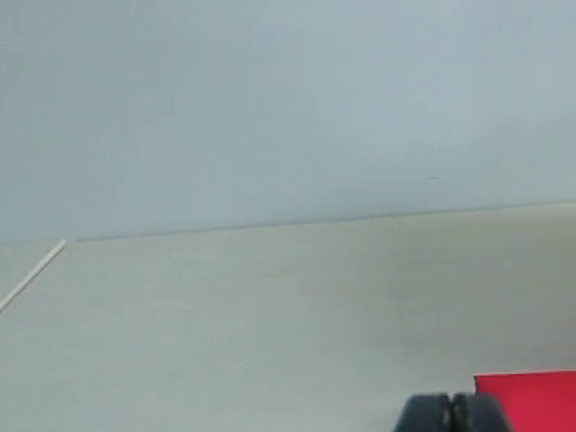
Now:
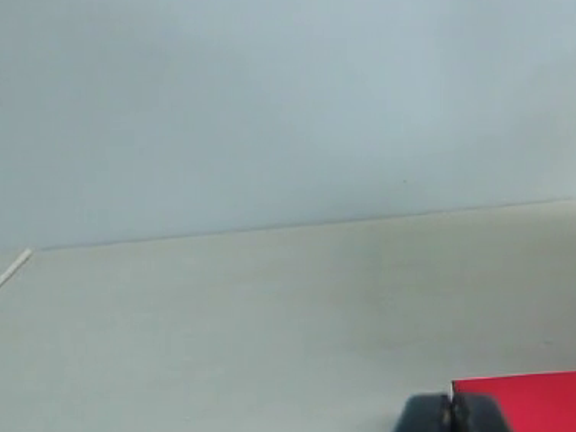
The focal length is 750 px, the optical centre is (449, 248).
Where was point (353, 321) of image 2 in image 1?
[381, 316]
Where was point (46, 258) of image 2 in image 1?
[82, 248]
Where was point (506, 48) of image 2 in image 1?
[539, 45]
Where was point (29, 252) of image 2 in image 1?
[66, 242]
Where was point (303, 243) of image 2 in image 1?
[332, 238]
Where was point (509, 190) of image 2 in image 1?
[539, 188]
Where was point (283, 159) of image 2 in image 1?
[314, 154]
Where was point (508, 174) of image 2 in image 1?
[537, 173]
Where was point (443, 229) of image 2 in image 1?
[472, 227]
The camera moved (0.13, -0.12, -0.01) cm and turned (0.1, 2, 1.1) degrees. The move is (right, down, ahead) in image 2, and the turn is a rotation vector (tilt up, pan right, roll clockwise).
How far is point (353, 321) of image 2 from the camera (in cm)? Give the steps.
Same point in image 1: (381, 316)
Lens distortion: small
Corrected for the turn = (381, 316) rotated by (-0.1, -2, -1.1) degrees = (356, 319)
Parallax in x = 356 - 353 = 3 px, too small to triangulate
Estimated depth ~ 52.8 cm
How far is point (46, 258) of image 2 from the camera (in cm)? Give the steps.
Same point in image 1: (82, 248)
Lens distortion: small
Corrected for the turn = (82, 248) rotated by (-0.1, -2, -1.1) degrees = (49, 257)
Parallax in x = 49 - 46 = 3 px, too small to triangulate
Estimated depth ~ 66.2 cm
